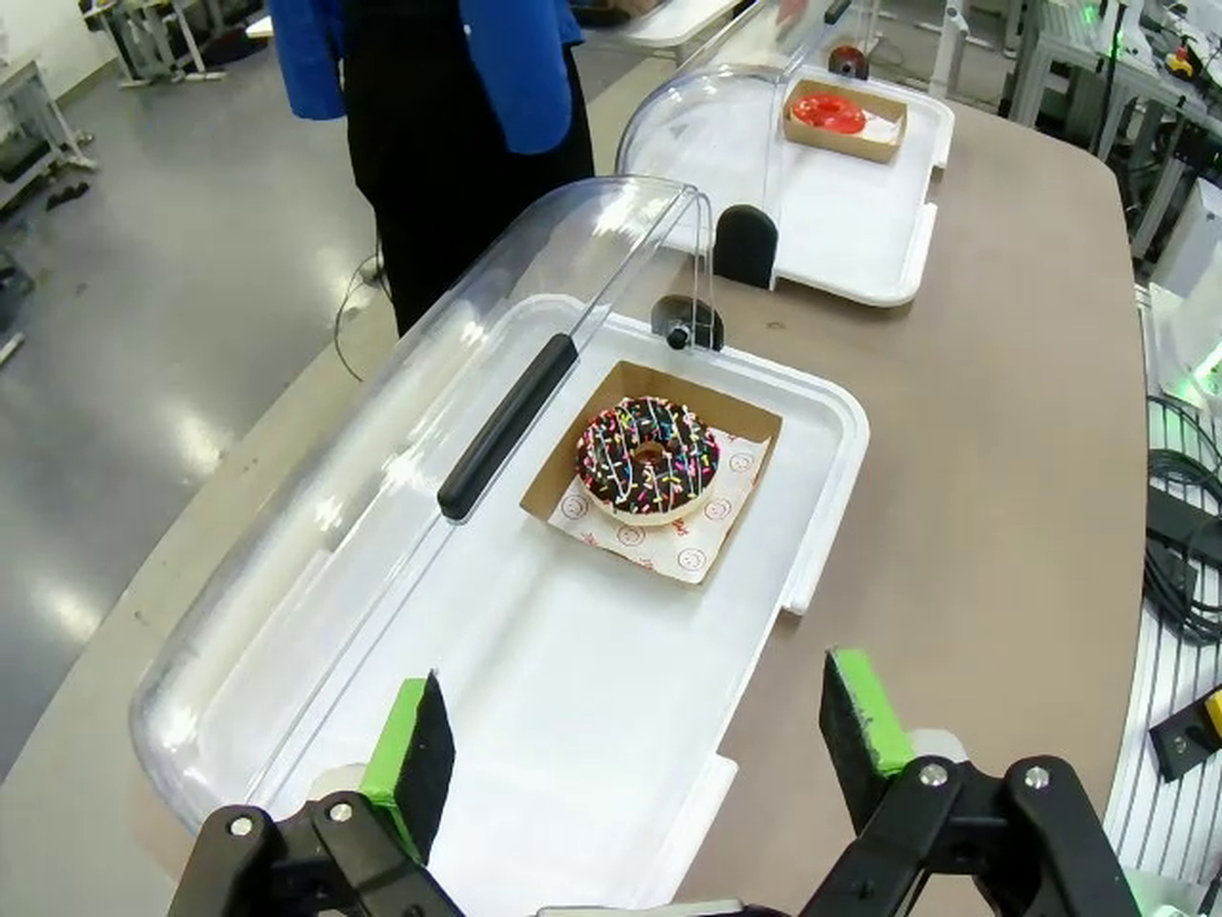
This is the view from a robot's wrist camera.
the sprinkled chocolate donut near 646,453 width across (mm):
90
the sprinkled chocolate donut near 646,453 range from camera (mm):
448
